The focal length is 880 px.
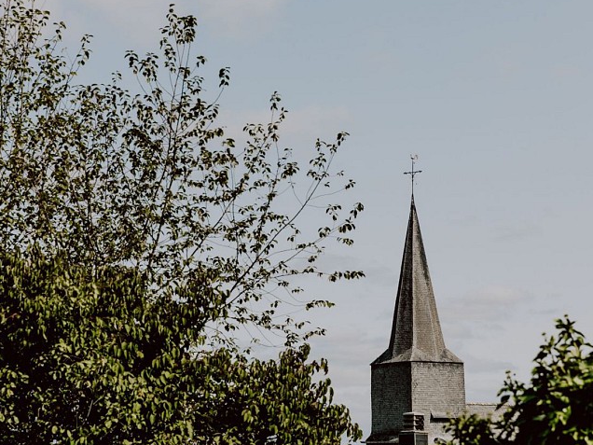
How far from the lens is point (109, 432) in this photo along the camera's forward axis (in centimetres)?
1585

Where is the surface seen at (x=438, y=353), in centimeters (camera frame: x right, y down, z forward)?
(1277, 1172, 7890)

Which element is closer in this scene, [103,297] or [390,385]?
[103,297]

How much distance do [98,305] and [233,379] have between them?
296cm

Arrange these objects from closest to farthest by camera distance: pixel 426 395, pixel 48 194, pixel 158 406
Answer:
pixel 158 406 → pixel 48 194 → pixel 426 395

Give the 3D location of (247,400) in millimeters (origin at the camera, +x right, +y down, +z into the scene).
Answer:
(-928, 3376, 16687)

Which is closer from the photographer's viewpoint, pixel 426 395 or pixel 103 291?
pixel 103 291

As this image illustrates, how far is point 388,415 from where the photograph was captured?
253 feet

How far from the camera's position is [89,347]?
15.9m

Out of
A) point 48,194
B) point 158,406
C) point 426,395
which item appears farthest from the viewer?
point 426,395

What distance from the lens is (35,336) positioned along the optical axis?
52.4 ft

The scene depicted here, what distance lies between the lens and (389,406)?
256 ft

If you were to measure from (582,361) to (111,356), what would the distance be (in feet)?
34.1

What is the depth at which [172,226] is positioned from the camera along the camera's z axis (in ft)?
72.0

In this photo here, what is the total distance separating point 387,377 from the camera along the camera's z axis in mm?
79116

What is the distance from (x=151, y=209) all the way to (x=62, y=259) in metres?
4.61

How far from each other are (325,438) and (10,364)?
6.10 meters

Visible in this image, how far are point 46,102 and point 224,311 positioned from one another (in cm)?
777

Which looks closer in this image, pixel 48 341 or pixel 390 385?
pixel 48 341

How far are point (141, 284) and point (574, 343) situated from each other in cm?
1145

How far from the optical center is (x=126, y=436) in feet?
52.2

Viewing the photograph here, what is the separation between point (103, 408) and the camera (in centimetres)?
1580

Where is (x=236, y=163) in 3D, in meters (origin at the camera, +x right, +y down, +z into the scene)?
(-1.54, -1.50, 22.51)
